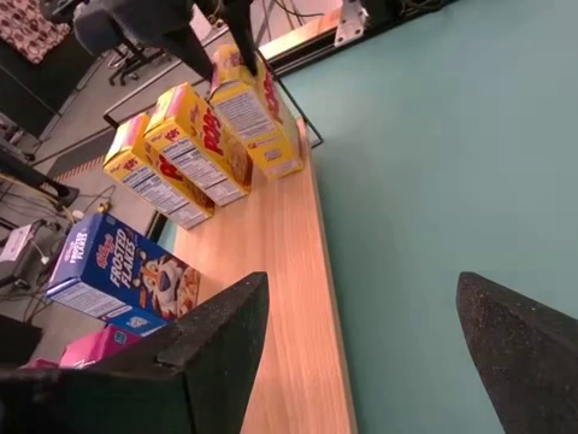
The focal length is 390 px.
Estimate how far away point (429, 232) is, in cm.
35.4
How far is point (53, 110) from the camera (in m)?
4.882
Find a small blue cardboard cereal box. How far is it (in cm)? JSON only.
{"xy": [121, 279], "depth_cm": 32.1}
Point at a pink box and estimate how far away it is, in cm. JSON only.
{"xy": [101, 344], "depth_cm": 22.9}
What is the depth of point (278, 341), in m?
0.316
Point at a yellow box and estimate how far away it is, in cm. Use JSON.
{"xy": [136, 166], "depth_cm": 39.7}
